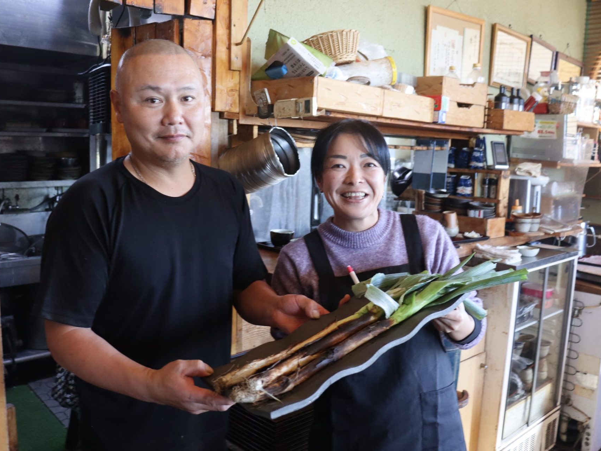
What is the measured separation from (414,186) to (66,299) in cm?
323

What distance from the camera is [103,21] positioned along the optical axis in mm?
2496

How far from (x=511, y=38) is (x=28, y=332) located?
16.2 feet

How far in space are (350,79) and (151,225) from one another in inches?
67.4

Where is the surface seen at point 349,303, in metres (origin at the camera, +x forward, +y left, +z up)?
(1.33, -0.12, -0.20)

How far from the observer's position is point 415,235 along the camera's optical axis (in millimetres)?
1628

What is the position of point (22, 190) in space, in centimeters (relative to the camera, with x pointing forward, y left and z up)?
(480, 260, 33)

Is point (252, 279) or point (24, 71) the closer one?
point (252, 279)

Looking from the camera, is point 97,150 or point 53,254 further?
point 97,150

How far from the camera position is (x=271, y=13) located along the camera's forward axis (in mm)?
2933

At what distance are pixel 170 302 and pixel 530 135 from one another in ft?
14.6

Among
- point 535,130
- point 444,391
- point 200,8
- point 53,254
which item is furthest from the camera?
point 535,130

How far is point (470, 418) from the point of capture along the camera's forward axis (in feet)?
9.63

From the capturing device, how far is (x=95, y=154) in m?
4.67

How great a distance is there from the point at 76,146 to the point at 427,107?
3648 mm

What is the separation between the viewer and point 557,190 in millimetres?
4853

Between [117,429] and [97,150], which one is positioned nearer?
[117,429]

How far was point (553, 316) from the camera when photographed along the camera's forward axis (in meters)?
3.52

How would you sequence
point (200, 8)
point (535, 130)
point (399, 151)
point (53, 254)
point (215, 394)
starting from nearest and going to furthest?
point (215, 394) < point (53, 254) < point (200, 8) < point (399, 151) < point (535, 130)

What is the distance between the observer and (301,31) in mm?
3112

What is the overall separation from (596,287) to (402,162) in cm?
159

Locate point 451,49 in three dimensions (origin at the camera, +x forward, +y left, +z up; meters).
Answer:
(4.20, -1.22, 1.42)

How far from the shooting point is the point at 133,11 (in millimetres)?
2239
